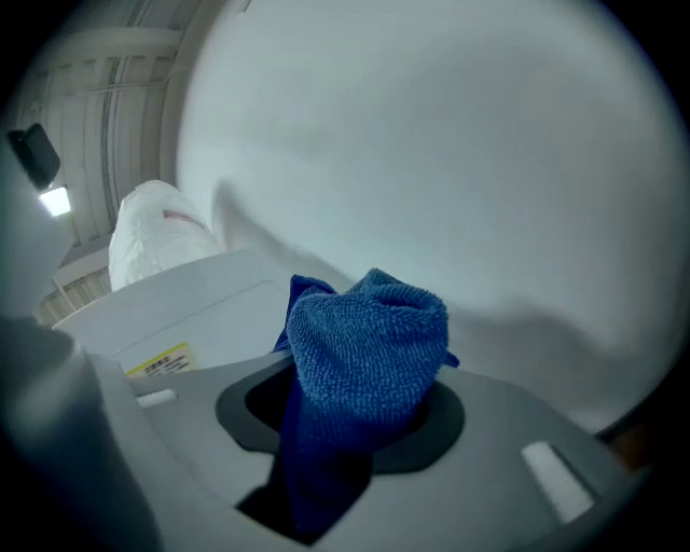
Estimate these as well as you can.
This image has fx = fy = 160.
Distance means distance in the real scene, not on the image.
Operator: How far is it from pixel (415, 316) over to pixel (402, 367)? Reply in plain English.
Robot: That's roughly 2.2 cm.
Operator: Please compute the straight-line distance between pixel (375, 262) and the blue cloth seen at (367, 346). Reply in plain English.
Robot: I'd say 11.3 cm.
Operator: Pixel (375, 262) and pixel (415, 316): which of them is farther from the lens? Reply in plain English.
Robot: Farther: pixel (375, 262)
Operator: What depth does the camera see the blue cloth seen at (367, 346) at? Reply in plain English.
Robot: Estimated at 6.5 cm.
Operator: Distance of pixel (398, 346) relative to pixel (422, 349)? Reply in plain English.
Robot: It's about 1.1 cm.
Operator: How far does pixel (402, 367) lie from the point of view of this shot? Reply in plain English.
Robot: Approximately 6.1 cm.
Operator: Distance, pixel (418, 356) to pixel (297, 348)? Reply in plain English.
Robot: They're about 5.5 cm apart.
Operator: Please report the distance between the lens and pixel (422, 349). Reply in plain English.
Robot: It's about 6.2 cm away.
